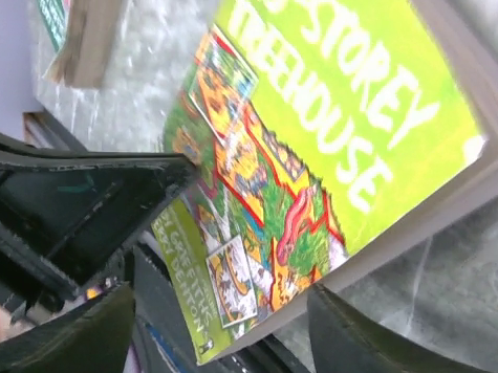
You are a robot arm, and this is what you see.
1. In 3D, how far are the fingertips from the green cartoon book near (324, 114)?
7.2 centimetres
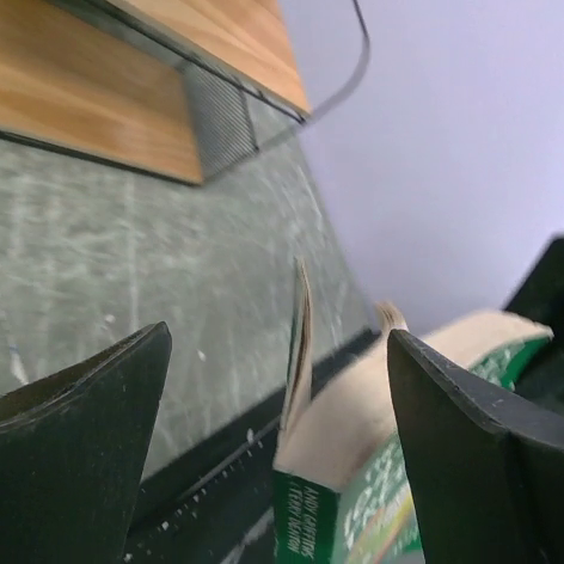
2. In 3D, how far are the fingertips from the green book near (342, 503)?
5.5 centimetres
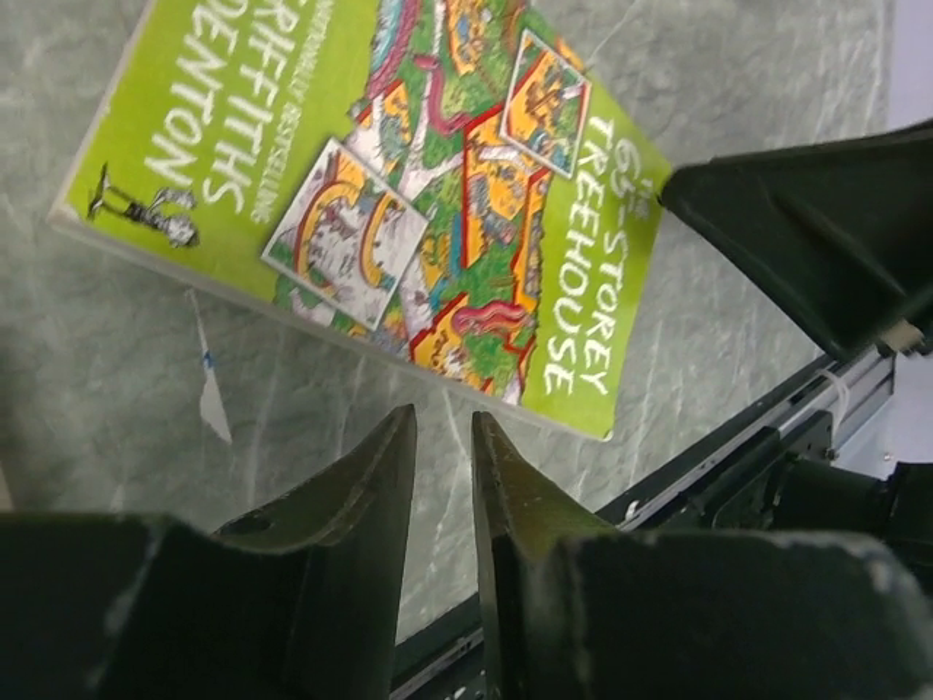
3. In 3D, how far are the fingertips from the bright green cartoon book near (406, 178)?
7.3 centimetres
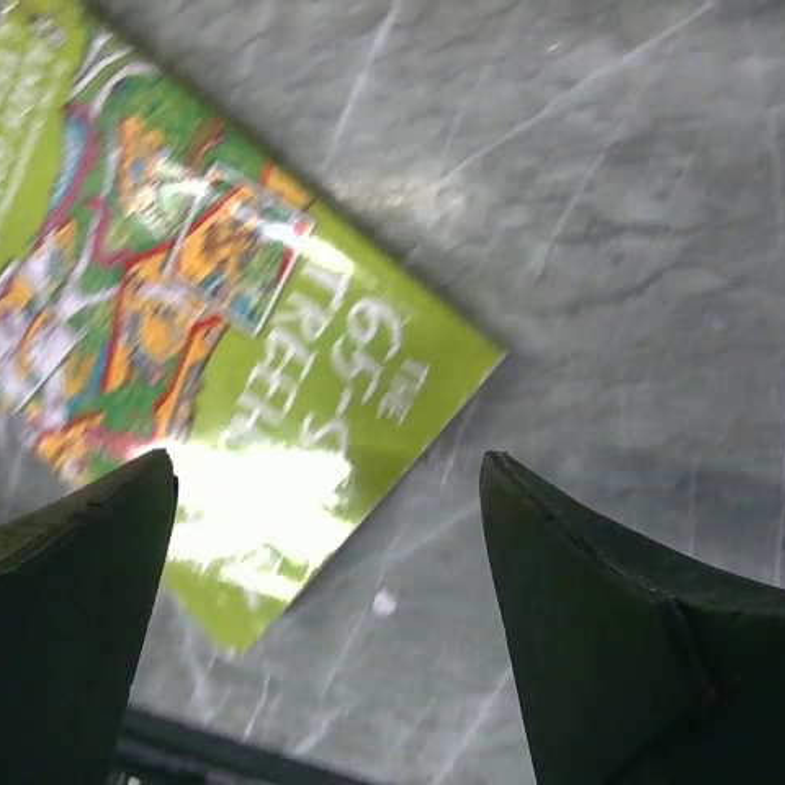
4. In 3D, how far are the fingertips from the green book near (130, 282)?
10.3 centimetres
